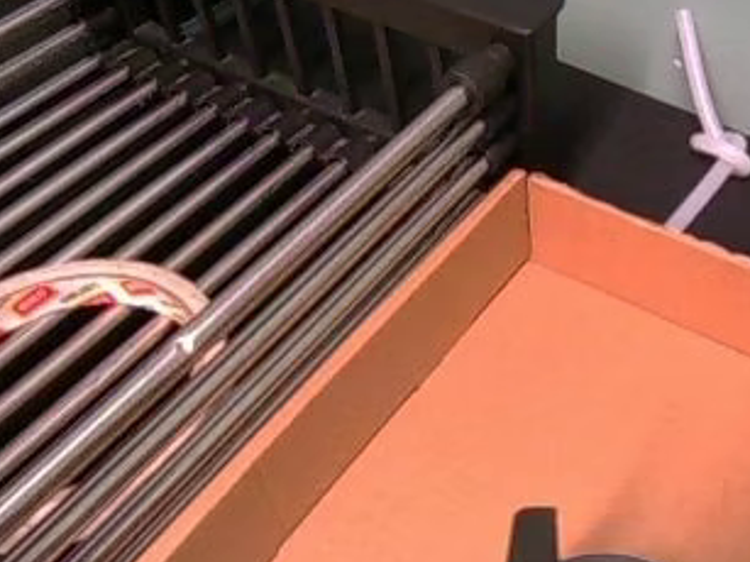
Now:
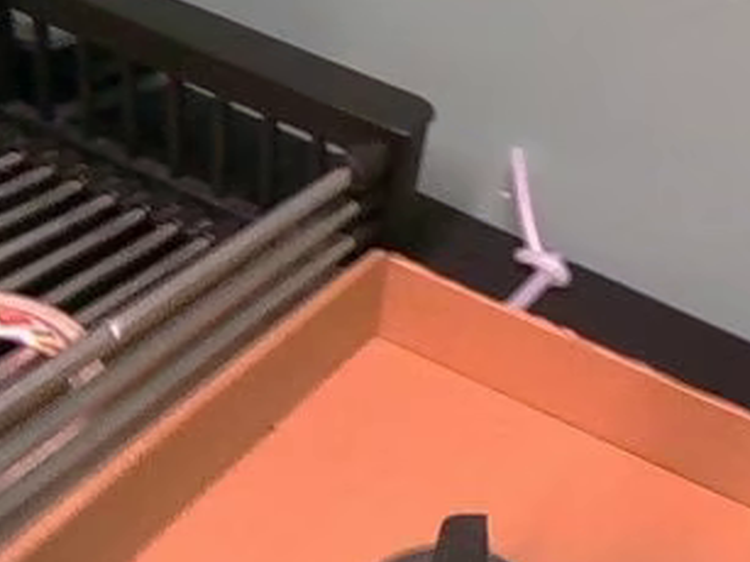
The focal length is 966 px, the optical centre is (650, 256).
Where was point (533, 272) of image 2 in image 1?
[712, 161]
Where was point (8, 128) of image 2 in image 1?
[141, 53]
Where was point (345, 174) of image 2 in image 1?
[460, 93]
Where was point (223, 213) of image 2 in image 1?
[355, 131]
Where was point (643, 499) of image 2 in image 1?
out of view
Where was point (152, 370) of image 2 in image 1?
[255, 364]
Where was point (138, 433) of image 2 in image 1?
[253, 432]
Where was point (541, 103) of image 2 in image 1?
out of view
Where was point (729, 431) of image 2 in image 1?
out of view
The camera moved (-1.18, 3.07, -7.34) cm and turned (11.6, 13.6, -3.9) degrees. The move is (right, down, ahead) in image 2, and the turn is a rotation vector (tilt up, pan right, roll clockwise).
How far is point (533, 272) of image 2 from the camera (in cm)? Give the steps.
In image 1: (712, 161)
Lens distortion: small
With the camera's turn undone = (712, 161) rotated by (-11.6, -13.6, 3.9) degrees = (480, 355)
Parallax in y = 355 - 272 = 83 px
Pixels from centre = 355 - 256 = 99 px
Depth = (focal length * move down - pixels from centre * move ahead) / parallax = (966 * 3.07 - 99 * (-7.34)) / 83 = (2965.62 - (-726.66)) / 83 = 3692.28 / 83 = 44.5 cm
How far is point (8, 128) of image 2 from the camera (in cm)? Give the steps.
In image 1: (141, 53)
Lens distortion: too large to triangulate
Depth: about 41.2 cm
